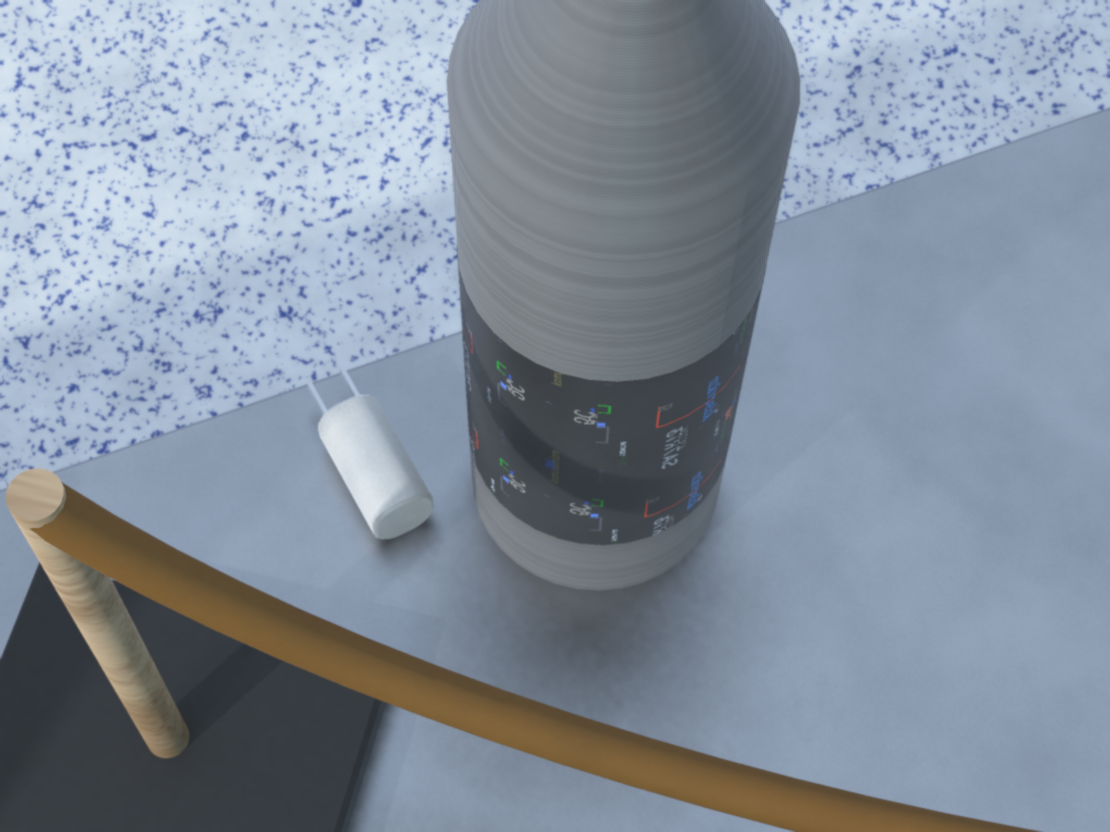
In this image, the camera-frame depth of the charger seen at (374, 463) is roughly 66.8 centimeters.
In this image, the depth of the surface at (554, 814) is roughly 64.0 centimeters.
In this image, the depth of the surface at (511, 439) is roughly 59.4 centimeters.
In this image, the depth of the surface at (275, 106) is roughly 153.6 centimeters.
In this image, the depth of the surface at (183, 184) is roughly 150.2 centimeters.
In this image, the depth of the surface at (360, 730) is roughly 63.6 centimeters.
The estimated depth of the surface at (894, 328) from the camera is 72.3 centimeters.
